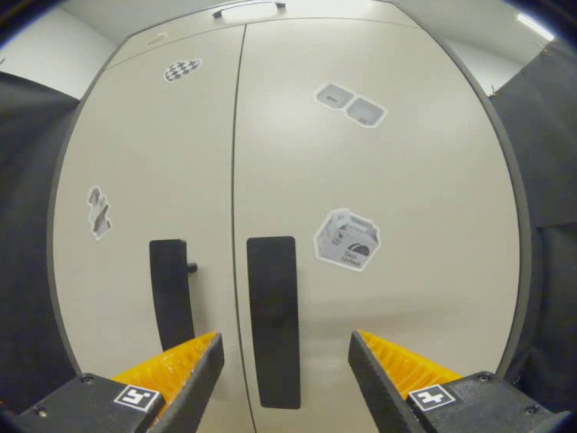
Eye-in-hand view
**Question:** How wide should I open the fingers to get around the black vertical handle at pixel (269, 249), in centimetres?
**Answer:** 2.9 centimetres

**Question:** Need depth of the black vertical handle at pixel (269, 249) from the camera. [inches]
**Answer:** 5.7 inches

